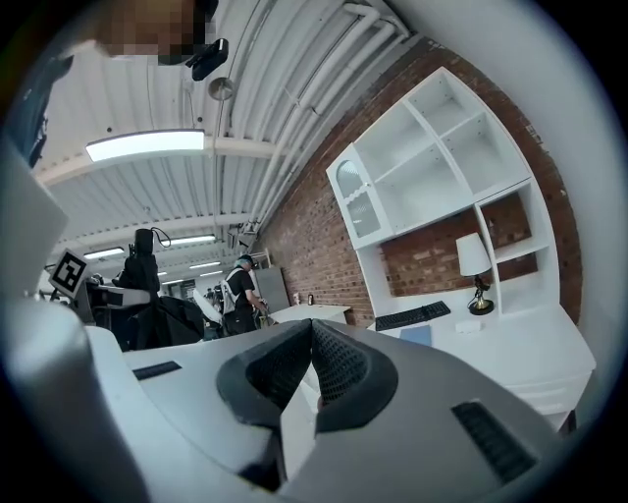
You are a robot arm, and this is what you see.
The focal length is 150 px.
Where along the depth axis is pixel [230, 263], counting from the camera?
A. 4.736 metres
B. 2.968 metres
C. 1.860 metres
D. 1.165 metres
A
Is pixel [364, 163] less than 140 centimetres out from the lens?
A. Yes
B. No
A
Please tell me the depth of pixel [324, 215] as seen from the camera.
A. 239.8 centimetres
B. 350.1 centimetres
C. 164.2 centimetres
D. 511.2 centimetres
C
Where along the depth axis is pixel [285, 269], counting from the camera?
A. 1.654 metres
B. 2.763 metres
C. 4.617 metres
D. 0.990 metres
B
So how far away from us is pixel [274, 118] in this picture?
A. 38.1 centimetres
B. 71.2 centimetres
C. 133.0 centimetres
C
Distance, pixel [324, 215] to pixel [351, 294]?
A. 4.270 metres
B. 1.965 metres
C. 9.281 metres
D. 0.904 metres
D
